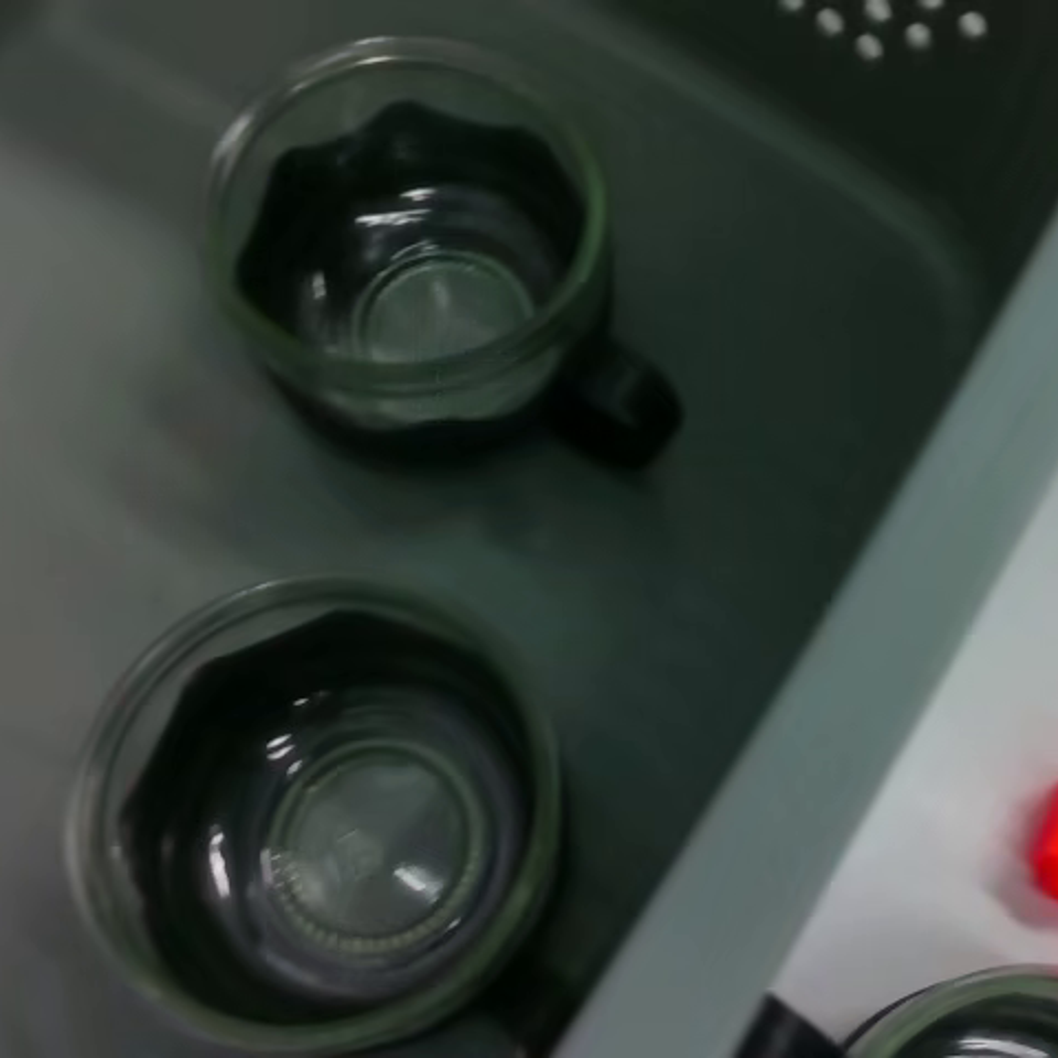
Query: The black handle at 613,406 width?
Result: Approx. 2.5 cm.
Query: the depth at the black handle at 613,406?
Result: Approx. 26.5 cm.
